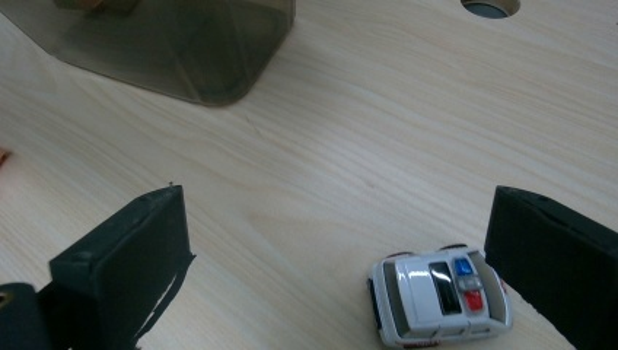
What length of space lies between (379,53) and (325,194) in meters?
0.13

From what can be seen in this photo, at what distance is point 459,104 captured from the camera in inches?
8.68

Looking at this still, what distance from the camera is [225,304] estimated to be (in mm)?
165

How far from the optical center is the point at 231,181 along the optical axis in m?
0.20

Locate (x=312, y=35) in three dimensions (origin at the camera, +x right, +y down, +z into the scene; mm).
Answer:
(3, -115, 261)

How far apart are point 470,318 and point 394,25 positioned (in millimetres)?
230

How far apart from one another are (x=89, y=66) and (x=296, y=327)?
0.824 ft

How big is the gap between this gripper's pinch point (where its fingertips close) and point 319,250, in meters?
0.07

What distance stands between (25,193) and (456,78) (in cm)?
30.6

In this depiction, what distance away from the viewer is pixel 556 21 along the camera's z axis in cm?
26.2

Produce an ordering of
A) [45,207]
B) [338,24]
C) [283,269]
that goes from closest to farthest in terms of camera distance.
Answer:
[283,269] < [45,207] < [338,24]

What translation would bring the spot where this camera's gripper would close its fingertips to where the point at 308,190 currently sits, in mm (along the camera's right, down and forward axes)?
(-9, 3, 81)

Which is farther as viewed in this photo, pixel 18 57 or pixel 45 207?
pixel 18 57

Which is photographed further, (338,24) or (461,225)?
(338,24)

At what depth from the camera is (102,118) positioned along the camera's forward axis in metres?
0.23

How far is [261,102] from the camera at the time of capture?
23.0 cm

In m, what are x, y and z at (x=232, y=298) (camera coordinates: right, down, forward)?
(-0.040, 0.065, 0.167)

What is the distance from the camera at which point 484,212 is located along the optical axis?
0.18 metres

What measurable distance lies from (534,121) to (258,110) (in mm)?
189

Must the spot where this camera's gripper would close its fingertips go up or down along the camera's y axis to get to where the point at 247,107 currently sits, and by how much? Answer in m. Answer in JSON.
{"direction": "up", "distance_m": 0.055}

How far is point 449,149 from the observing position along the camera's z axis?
202 mm

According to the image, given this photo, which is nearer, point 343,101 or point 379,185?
point 379,185

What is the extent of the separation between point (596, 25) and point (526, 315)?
0.25 metres

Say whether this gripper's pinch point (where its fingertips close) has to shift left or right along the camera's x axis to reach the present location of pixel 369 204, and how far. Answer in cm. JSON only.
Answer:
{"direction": "right", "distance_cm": 2.7}

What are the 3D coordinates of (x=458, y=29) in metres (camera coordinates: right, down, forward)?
(0.124, -0.119, 0.260)

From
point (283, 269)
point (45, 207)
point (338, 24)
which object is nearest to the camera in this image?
point (283, 269)

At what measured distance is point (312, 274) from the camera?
17.1cm
